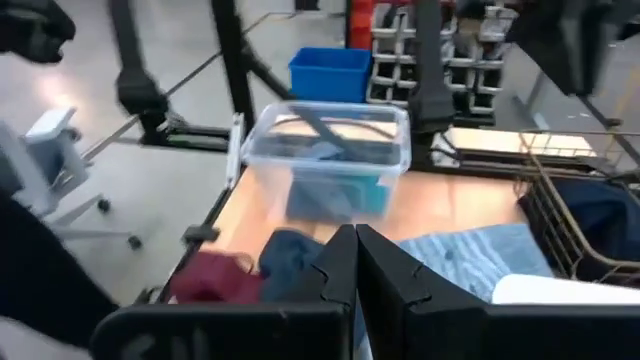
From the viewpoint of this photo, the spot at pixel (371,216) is 563 millimeters away.
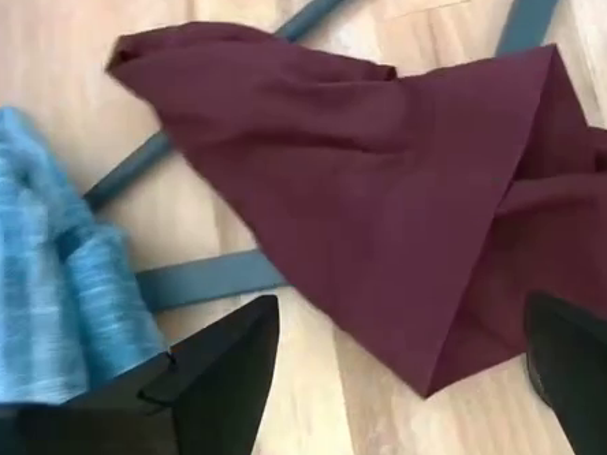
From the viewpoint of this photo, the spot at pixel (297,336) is 198 millimeters away.
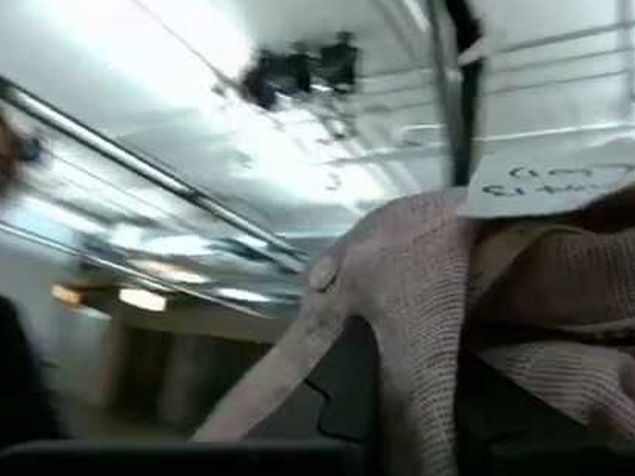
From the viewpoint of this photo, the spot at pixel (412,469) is 71 millimeters away.
